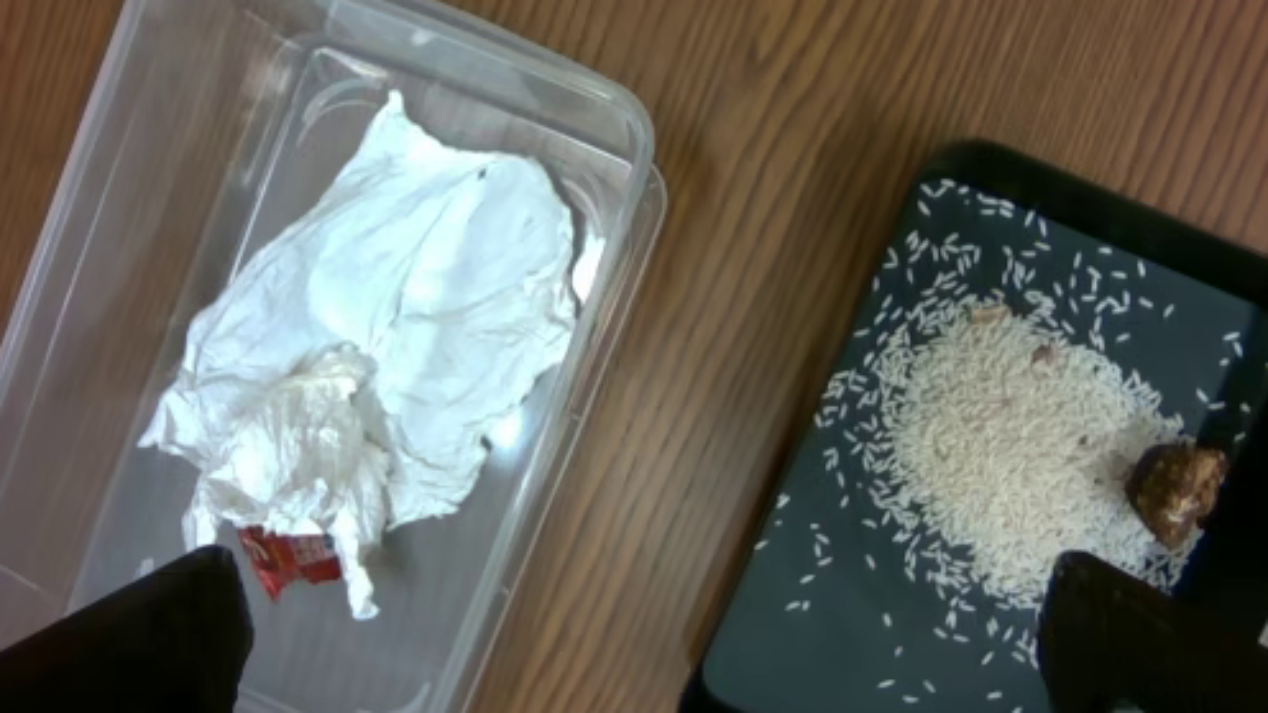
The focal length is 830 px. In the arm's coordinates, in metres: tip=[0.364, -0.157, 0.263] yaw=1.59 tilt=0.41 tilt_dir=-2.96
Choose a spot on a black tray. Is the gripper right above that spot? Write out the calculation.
Black tray: at (786, 693)
Going straight down, the gripper lands at: (684, 355)
Gap right in the picture ≈ 0.046 m
Gap up in the picture ≈ -0.148 m
Picture right, in the arm's axes = (cos(yaw), sin(yaw)) = (cos(1.59), sin(1.59)) = (-0.019, 1.000)
Picture up, in the arm's axes = (-sin(yaw), cos(yaw)) = (-1.000, -0.019)
Move = gap right · picture right + gap up · picture up = 0.046 · (-0.019, 1.000) + (-0.148) · (-1.000, -0.019) = (0.147, 0.049) m
Target = tip + move = (0.364, -0.157) + (0.147, 0.049) = (0.511, -0.108) m
Distance to move = √(0.147² + 0.049²) = 0.155 m
Lined up (within 0.02 m)? 0.155 ≥ 0.02, so no
